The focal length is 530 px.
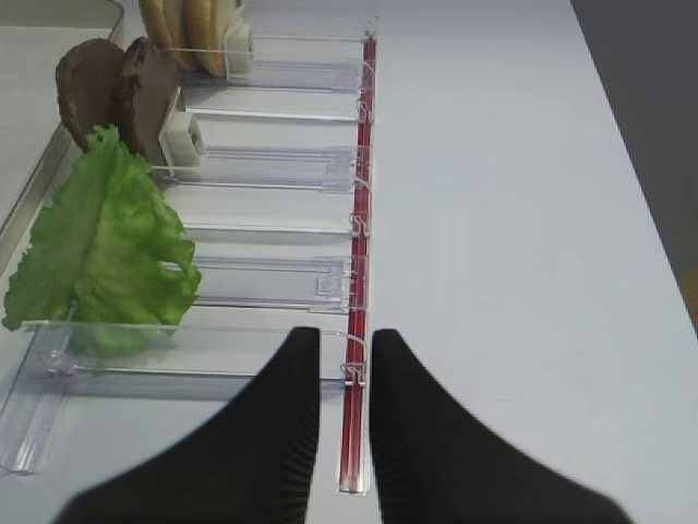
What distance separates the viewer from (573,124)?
0.42 meters

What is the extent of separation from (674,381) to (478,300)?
0.11 m

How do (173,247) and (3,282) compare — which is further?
(3,282)

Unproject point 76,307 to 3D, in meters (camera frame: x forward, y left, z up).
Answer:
(0.292, 0.150, -0.034)

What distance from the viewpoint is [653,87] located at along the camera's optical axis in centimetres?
78.1

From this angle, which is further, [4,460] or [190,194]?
[190,194]

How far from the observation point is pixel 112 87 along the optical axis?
0.33m

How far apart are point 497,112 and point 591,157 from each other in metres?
0.08

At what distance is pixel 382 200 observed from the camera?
37.4cm

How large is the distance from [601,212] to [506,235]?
71 mm

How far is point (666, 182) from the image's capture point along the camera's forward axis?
93.1cm

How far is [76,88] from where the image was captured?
30.3cm

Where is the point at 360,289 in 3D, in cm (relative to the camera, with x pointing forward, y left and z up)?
(32.3, -0.5, -2.7)

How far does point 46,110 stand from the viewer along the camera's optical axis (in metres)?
0.43

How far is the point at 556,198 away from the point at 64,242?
0.31 m

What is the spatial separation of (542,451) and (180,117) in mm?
298

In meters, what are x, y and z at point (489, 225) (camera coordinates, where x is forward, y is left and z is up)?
(0.361, -0.093, 0.014)

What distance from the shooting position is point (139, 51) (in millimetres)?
330

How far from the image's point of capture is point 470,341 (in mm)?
310

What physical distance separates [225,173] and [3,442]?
21.2 cm
